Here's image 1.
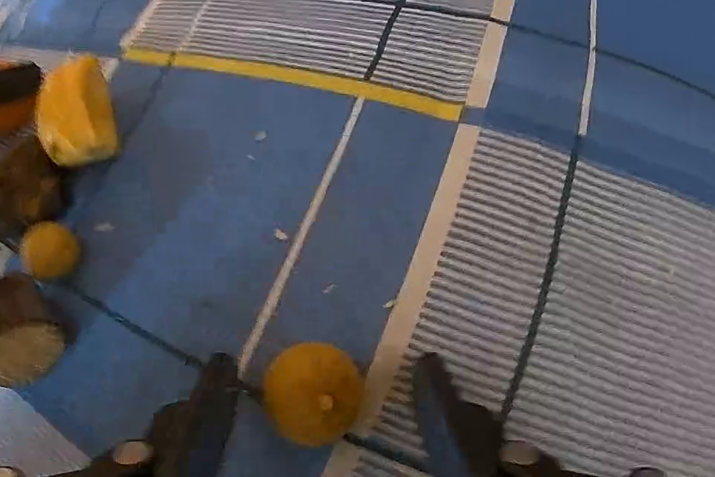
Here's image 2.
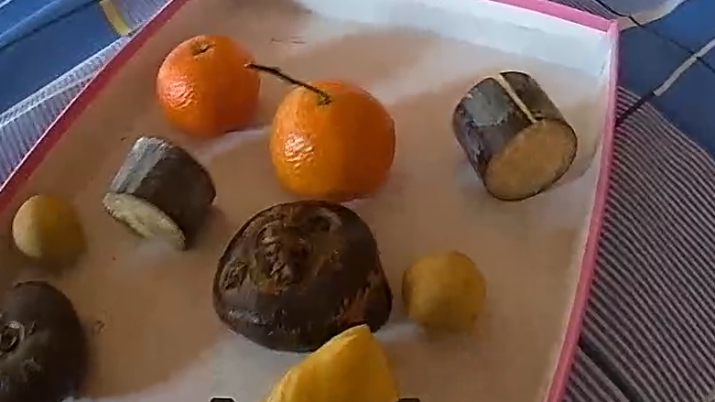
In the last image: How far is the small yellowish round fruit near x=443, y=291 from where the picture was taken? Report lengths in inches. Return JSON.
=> {"answer_in": 6.1}
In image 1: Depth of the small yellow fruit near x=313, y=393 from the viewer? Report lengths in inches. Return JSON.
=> {"answer_in": 4.3}
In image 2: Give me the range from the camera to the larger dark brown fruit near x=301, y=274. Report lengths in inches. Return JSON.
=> {"answer_in": 5.9}
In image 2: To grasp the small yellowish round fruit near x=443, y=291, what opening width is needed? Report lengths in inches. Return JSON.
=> {"answer_in": 1.0}
